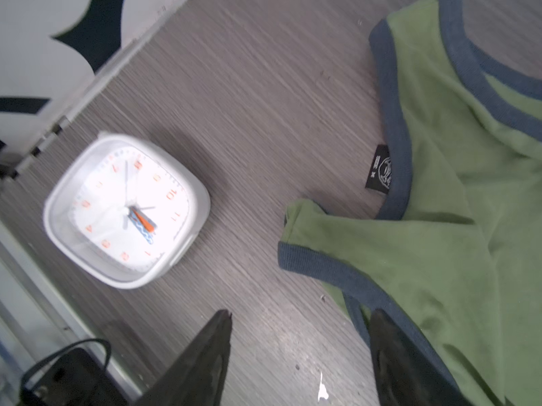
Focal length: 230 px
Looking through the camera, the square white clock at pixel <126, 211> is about 180 millimeters away.
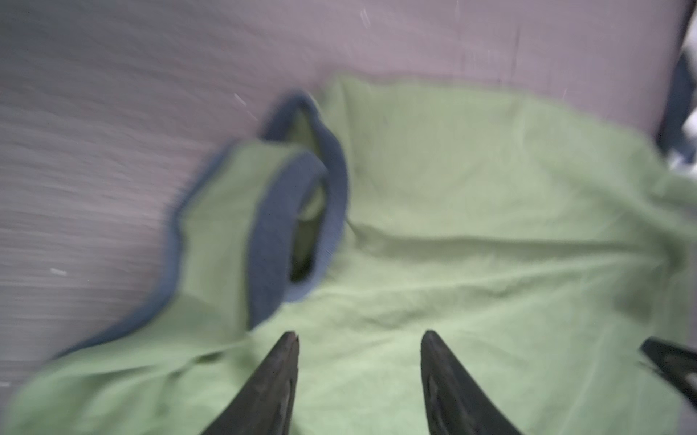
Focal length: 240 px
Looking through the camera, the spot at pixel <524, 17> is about 214 millimeters away.
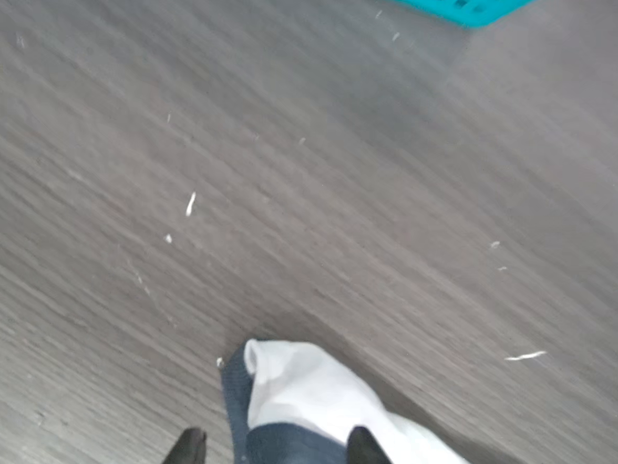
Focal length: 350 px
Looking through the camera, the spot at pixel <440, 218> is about 196 millimeters away.
